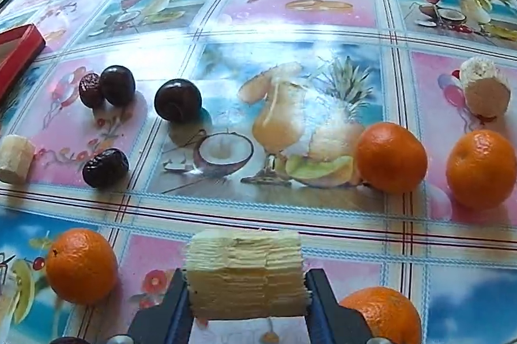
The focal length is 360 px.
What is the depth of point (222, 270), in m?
0.104
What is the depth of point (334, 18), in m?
0.237
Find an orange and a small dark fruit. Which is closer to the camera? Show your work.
Orange: pixel (483, 158), depth ≈ 12.6 cm
Small dark fruit: pixel (179, 101), depth ≈ 19.3 cm
Comparison: 12.6 < 19.3
Closer: orange
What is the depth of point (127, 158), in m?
0.201
